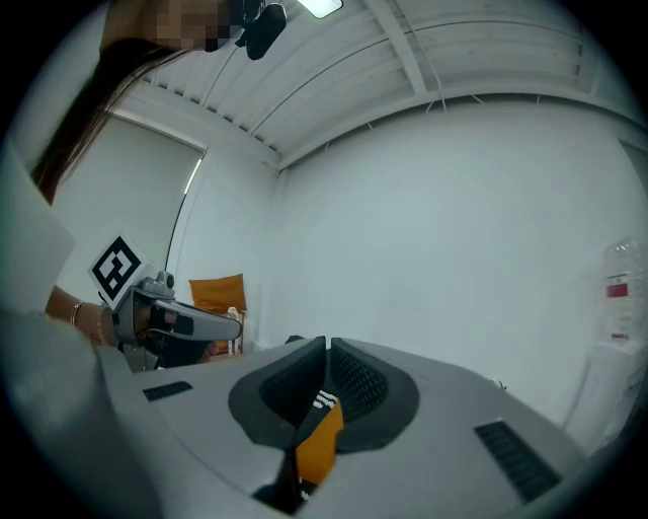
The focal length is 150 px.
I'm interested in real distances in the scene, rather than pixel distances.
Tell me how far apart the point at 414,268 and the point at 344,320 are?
610mm

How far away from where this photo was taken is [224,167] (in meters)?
1.466

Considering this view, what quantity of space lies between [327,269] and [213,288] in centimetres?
112.4

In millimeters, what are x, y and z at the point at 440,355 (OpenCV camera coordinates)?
(633, 540, 668)

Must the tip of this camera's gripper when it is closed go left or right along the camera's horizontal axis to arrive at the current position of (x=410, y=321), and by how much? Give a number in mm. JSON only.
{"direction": "right", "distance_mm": 498}

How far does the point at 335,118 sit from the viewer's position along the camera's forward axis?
4.540 feet

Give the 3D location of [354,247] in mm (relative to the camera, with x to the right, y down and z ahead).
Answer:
(202, -91, 1168)

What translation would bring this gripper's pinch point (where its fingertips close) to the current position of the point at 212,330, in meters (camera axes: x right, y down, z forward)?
(-0.115, 0.022, 0.023)

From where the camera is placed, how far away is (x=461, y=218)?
2.464 ft

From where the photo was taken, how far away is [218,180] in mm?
1418

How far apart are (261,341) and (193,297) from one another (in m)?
0.881

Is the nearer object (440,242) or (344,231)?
(440,242)

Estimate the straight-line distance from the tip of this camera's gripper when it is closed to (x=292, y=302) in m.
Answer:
1.436

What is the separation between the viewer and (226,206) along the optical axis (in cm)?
149.2

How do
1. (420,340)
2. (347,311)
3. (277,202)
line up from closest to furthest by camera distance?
(420,340)
(347,311)
(277,202)

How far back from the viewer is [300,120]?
4.723 feet

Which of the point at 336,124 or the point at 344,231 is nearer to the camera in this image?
the point at 344,231

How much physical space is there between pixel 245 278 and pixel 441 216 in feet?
6.201

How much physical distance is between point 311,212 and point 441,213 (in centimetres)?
118.6

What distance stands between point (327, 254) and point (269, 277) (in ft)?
2.824

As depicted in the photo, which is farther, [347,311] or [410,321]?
[347,311]

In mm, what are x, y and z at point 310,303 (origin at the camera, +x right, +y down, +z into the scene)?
(-160, 385, 1310)

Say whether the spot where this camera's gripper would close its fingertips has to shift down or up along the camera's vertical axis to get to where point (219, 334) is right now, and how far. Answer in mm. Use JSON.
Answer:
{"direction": "down", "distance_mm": 26}

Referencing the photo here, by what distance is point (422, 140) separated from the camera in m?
0.972

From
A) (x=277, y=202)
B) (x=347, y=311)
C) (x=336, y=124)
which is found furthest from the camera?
(x=277, y=202)

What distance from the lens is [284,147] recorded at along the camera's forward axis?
73.37 inches

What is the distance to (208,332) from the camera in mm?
127
